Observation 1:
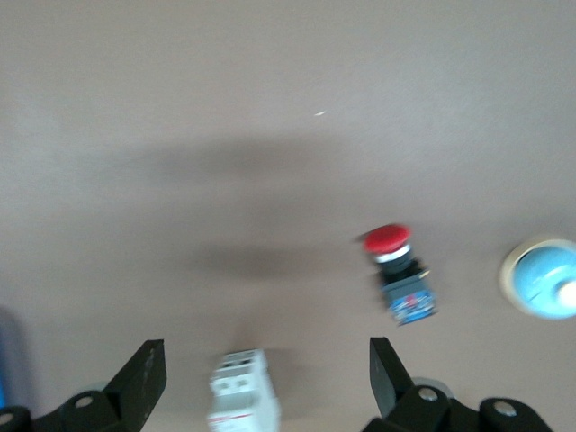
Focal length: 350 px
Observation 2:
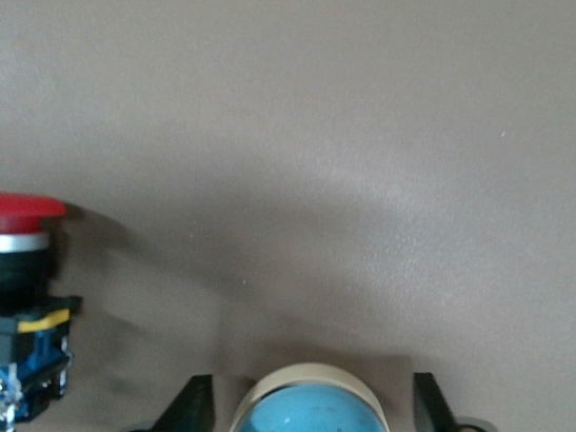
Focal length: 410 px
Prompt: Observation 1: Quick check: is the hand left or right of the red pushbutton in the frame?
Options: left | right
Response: left

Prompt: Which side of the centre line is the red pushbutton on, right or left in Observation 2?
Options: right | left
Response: left

